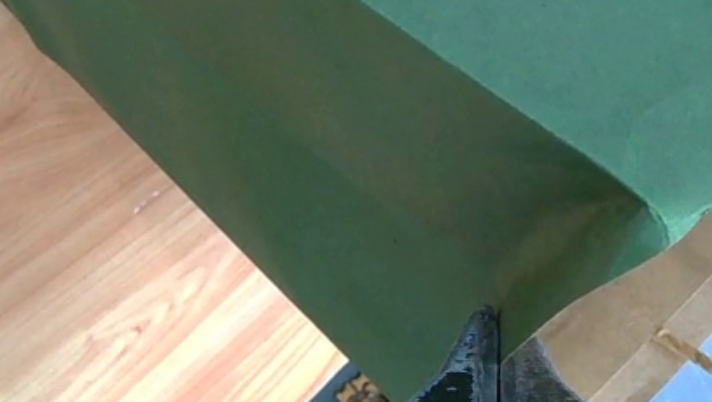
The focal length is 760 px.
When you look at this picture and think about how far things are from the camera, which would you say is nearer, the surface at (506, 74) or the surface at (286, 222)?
The surface at (506, 74)

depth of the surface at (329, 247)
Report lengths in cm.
17.9 cm

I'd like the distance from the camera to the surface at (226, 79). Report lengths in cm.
17.4 cm

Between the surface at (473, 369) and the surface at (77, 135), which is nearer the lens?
The surface at (473, 369)

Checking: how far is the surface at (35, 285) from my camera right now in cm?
31.4 cm

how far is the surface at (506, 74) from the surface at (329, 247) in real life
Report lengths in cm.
8.0 cm

